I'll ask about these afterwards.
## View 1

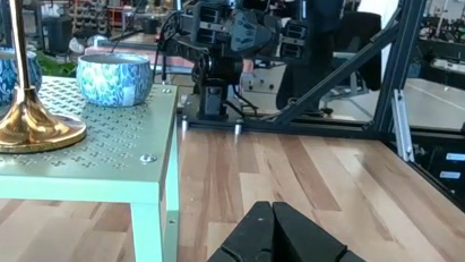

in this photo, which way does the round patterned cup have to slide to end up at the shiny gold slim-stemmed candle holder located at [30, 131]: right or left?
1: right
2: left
2
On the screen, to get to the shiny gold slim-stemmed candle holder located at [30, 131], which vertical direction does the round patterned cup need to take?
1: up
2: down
2
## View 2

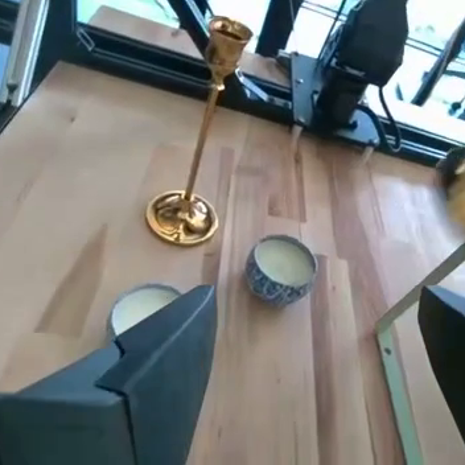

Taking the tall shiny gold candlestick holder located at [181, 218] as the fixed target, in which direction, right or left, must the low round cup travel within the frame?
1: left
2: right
1
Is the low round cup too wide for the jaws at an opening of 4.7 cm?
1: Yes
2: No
1
